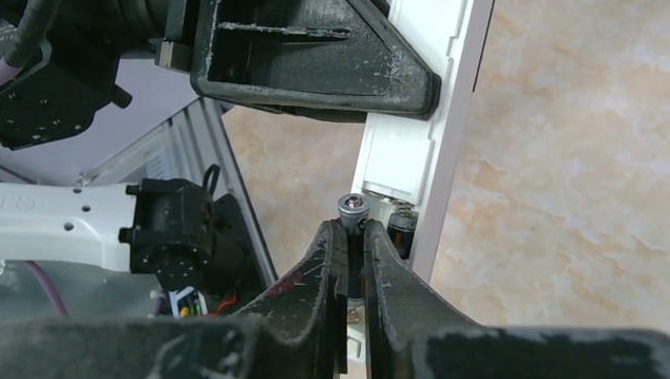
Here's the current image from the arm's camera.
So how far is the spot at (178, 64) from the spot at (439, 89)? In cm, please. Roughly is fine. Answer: 9 centimeters
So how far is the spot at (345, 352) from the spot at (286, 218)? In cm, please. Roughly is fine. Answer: 42 centimeters
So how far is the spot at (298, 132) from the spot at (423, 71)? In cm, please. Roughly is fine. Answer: 47 centimeters
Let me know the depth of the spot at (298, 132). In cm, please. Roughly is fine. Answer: 59 centimeters
